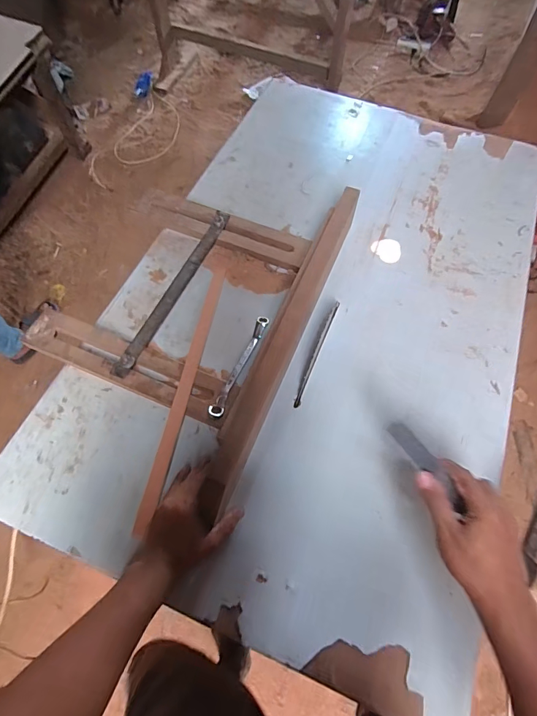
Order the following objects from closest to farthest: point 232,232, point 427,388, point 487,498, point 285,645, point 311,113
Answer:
point 487,498 < point 285,645 < point 427,388 < point 232,232 < point 311,113

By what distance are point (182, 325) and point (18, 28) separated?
4.618ft

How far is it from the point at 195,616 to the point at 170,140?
2.022 m

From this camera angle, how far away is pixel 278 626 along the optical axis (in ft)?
1.713

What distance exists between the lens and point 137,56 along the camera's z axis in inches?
80.80

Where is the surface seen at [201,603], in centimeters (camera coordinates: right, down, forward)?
(-8.7, 32.2, 52.2)

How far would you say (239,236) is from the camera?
2.630 feet

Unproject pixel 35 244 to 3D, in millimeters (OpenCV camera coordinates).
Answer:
(-1029, -503, 1764)

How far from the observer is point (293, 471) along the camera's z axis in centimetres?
61.2

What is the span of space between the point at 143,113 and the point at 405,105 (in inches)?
50.28

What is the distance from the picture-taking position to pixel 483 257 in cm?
81.5

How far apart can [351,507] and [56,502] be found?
43.6cm

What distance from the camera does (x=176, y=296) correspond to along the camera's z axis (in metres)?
0.743

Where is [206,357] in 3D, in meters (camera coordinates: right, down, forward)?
(-0.109, -0.001, 0.697)

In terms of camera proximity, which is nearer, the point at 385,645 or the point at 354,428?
the point at 385,645

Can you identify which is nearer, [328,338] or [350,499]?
[350,499]

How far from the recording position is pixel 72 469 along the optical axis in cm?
61.4

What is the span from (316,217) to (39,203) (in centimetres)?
151.5

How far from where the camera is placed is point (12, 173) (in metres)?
1.710

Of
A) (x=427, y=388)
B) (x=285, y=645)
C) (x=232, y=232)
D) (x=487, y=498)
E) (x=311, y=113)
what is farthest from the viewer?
(x=311, y=113)

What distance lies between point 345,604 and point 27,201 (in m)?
1.965

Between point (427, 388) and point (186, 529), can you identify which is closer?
point (186, 529)

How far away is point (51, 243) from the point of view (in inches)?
70.02
